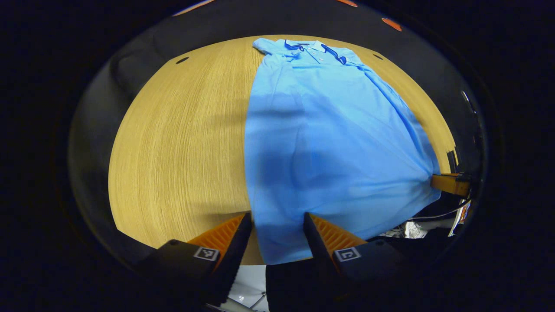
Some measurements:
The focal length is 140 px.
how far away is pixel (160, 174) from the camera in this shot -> In this image, the depth of pixel (160, 174) is roughly 154 mm.
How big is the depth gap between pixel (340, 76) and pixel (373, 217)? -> From the camera, pixel (340, 76) is more distant than pixel (373, 217) by 88 mm.
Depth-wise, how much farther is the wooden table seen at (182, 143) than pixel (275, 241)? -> The wooden table seen at (182, 143) is more remote from the camera than pixel (275, 241) by 42 mm.
